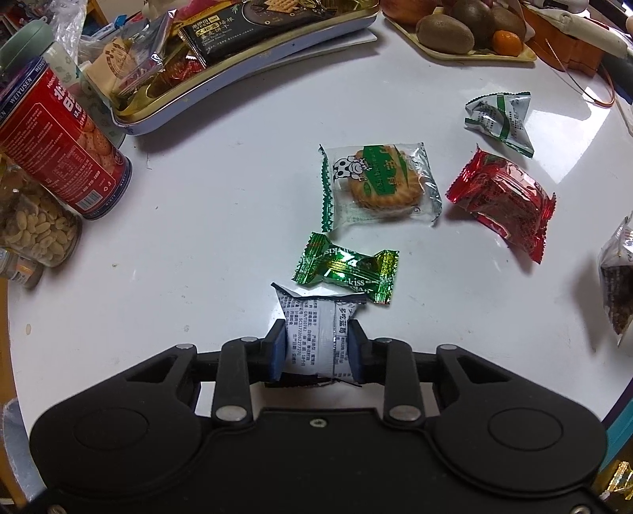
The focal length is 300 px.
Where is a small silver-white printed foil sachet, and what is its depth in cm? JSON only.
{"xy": [316, 330], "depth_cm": 13.9}
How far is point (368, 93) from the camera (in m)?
0.239
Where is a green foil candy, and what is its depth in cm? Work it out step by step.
Location: (346, 271)
Opposite edges: (301, 257), (393, 279)
Size in the image = √((393 − 301)² + (279 − 257)²) = 95 px
Real size ≈ 5.7 cm
Distance from the camera = focal length × real size ÷ size in the image = 300 × 5.7 ÷ 95 = 18.0 cm
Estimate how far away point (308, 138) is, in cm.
22.4
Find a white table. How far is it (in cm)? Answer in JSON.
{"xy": [198, 221], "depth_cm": 20.7}
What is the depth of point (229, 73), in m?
0.212
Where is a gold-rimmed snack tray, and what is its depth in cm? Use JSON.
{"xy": [221, 83], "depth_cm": 21.7}
